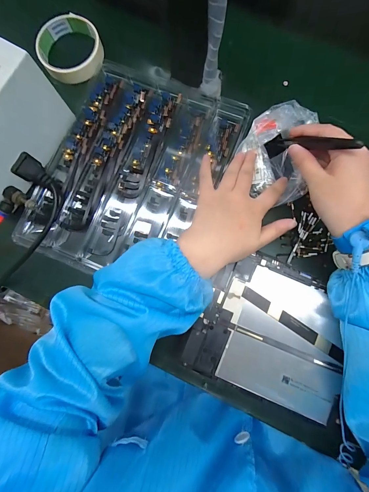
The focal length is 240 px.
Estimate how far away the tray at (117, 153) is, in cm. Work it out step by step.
Opposite edges: (185, 85), (82, 265)
True size ≈ 27.2 cm
Apparent size = √((185 - 82)² + (265 - 85)²) = 207 px
Depth = focal length · true size / apparent size = 240 · 27.2 / 207 = 31.5 cm
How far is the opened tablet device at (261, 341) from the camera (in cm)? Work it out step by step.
Opposite edges: (192, 329), (340, 393)
True size ≈ 18.2 cm
Apparent size = √((340 - 192)² + (393 - 329)²) = 161 px
Depth = focal length · true size / apparent size = 240 · 18.2 / 161 = 27.1 cm
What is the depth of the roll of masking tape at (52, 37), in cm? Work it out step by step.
Opposite edges: (69, 13), (69, 84)
True size ≈ 9.8 cm
Apparent size = 84 - 13 = 71 px
Depth = focal length · true size / apparent size = 240 · 9.8 / 71 = 33.1 cm
